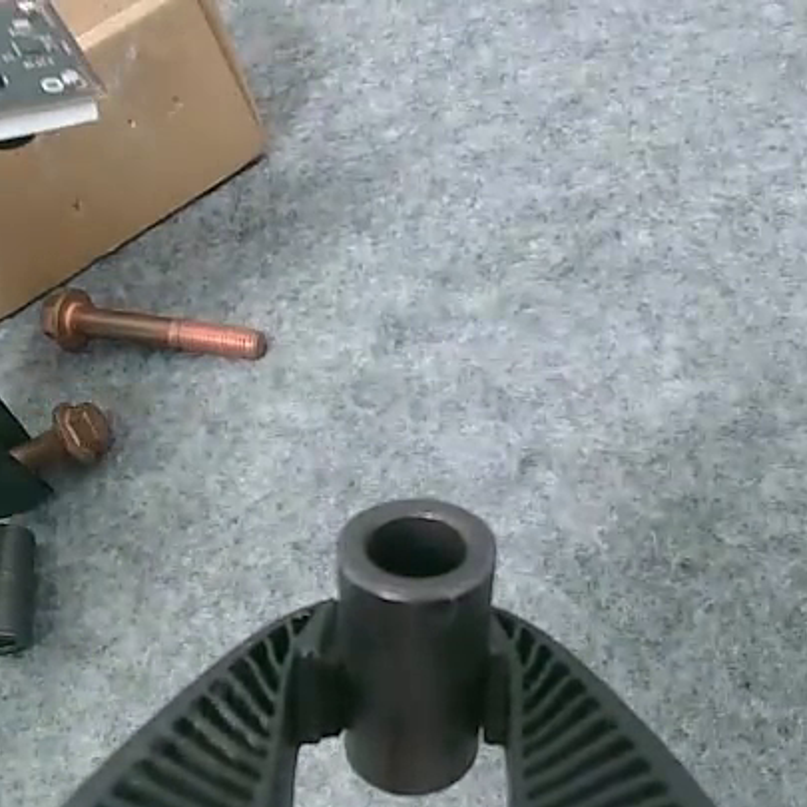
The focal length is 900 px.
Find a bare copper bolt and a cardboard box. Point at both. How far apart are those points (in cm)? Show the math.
Bare copper bolt: pixel (72, 319), depth ≈ 29.5 cm
Cardboard box: pixel (24, 218), depth ≈ 29.3 cm
Offset across the image ≈ 3.6 cm
Depth offset = 29.5 - 29.3 = 0.2 cm
Total distance = √(offset across the image² + depth offset²) = √(3.6² + 0.2²) = 3.6 cm
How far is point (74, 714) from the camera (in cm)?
24.8
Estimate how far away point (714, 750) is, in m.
0.21
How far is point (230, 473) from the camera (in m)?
0.27
